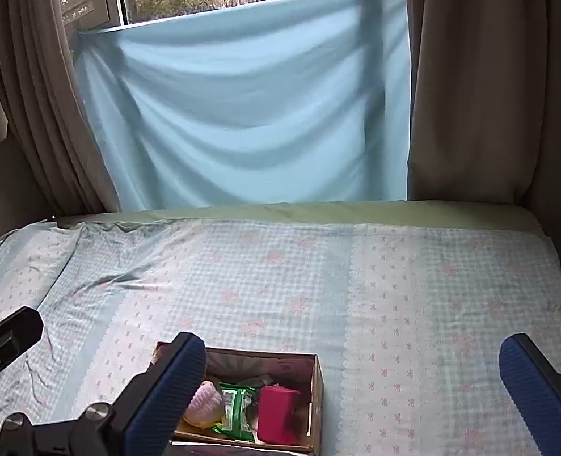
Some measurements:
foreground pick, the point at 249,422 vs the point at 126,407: the point at 126,407
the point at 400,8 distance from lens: 83.1 cm
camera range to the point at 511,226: 80.6 cm
